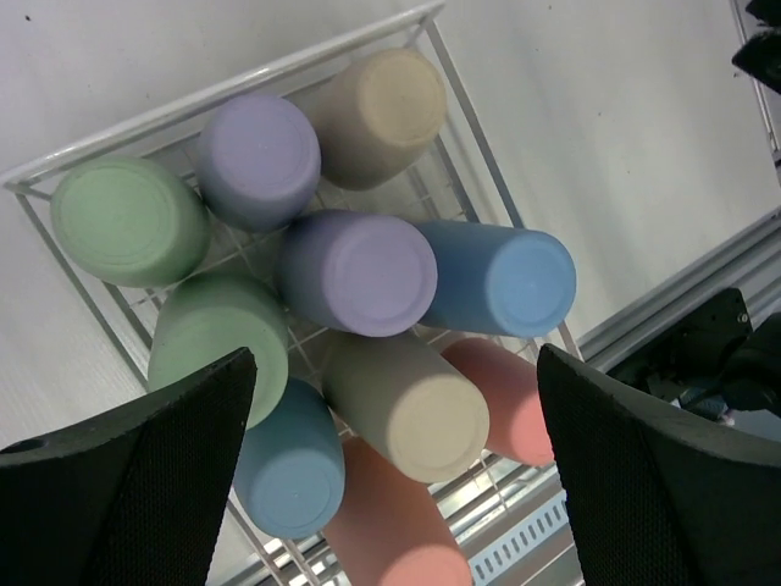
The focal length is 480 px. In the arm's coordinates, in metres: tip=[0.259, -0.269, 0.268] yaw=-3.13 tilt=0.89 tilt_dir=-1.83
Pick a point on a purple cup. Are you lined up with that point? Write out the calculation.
Purple cup: at (356, 271)
Where the gripper would land if it went straight down: (333, 326)
Error right in the image ≈ 0.010 m
Error up in the image ≈ 0.027 m
Image right, in the arm's axes = (cos(yaw), sin(yaw)) = (cos(-3.13), sin(-3.13)) = (-1.000, -0.012)
Image up, in the arm's axes = (-sin(yaw), cos(yaw)) = (0.012, -1.000)
Move = error right * image right + error up * image up = 0.010 * (-1.000, -0.012) + 0.027 * (0.012, -1.000) = (-0.010, -0.027) m
Goal = tip + move = (0.259, -0.269) + (-0.010, -0.027) = (0.249, -0.296) m
Length of the move = sqrt((-0.010)^2 + (-0.027)^2) = 0.029 m
Lined up (within 0.02 m)? 0.029 >= 0.02, so no
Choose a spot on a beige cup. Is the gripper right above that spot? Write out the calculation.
Beige cup: at (399, 396)
Where the gripper would land if it went straight down: (333, 326)
Error right in the image ≈ 0.034 m
Error up in the image ≈ -0.038 m
Image right, in the arm's axes = (cos(yaw), sin(yaw)) = (cos(-3.13), sin(-3.13)) = (-1.000, -0.012)
Image up, in the arm's axes = (-sin(yaw), cos(yaw)) = (0.012, -1.000)
Move = error right * image right + error up * image up = 0.034 * (-1.000, -0.012) + (-0.038) * (0.012, -1.000) = (-0.034, 0.038) m
Goal = tip + move = (0.259, -0.269) + (-0.034, 0.038) = (0.225, -0.231) m
Length of the move = sqrt((-0.034)^2 + 0.038^2) = 0.051 m
Lined up (within 0.02 m)? 0.051 >= 0.02, so no
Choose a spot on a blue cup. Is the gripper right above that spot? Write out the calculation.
Blue cup: at (288, 481)
Where the gripper would land if it went straight down: (333, 326)
Error right in the image ≈ -0.021 m
Error up in the image ≈ -0.085 m
Image right, in the arm's axes = (cos(yaw), sin(yaw)) = (cos(-3.13), sin(-3.13)) = (-1.000, -0.012)
Image up, in the arm's axes = (-sin(yaw), cos(yaw)) = (0.012, -1.000)
Move = error right * image right + error up * image up = -0.021 * (-1.000, -0.012) + (-0.085) * (0.012, -1.000) = (0.020, 0.085) m
Goal = tip + move = (0.259, -0.269) + (0.020, 0.085) = (0.279, -0.184) m
Length of the move = sqrt(0.020^2 + 0.085^2) = 0.087 m
Lined up (within 0.02 m)? 0.087 >= 0.02, so no
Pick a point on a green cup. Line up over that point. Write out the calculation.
Green cup: at (128, 220)
Where the gripper would land if it went straight down: (333, 326)
Error right in the image ≈ -0.092 m
Error up in the image ≈ 0.050 m
Image right, in the arm's axes = (cos(yaw), sin(yaw)) = (cos(-3.13), sin(-3.13)) = (-1.000, -0.012)
Image up, in the arm's axes = (-sin(yaw), cos(yaw)) = (0.012, -1.000)
Move = error right * image right + error up * image up = -0.092 * (-1.000, -0.012) + 0.050 * (0.012, -1.000) = (0.093, -0.049) m
Goal = tip + move = (0.259, -0.269) + (0.093, -0.049) = (0.352, -0.318) m
Length of the move = sqrt(0.093^2 + (-0.049)^2) = 0.105 m
Lined up already (within 0.02 m)? 0.105 >= 0.02, so no
